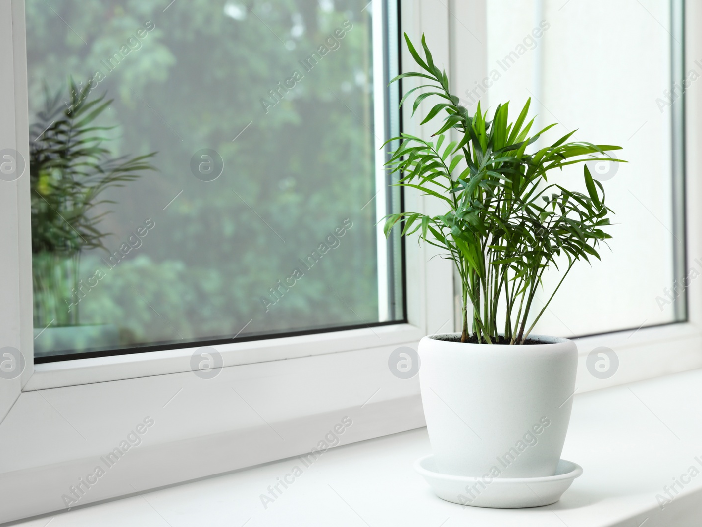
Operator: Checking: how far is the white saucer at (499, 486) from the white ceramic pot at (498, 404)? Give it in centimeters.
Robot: 7.0
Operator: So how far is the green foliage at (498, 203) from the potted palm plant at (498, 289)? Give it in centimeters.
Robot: 7.3
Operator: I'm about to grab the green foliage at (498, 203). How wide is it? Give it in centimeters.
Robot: 21.1
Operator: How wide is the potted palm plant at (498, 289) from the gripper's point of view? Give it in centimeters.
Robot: 17.8
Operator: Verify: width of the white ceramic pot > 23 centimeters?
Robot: No.
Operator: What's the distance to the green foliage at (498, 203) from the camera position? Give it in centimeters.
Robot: 75.9
